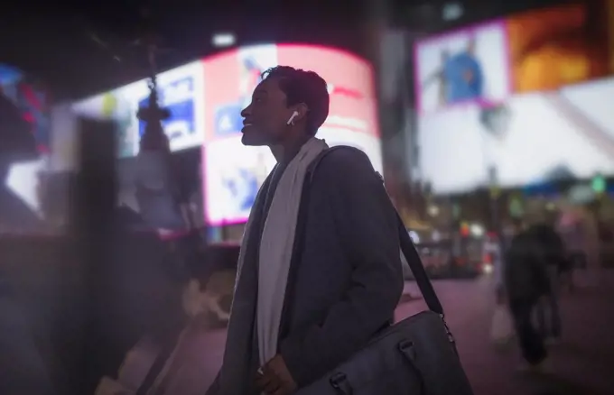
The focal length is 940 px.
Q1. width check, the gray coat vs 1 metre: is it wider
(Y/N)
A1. N

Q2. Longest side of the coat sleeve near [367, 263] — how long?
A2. 0.60 metres

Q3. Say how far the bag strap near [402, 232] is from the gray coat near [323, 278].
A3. 0.30 metres

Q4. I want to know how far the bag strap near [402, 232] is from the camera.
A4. 2.76 metres

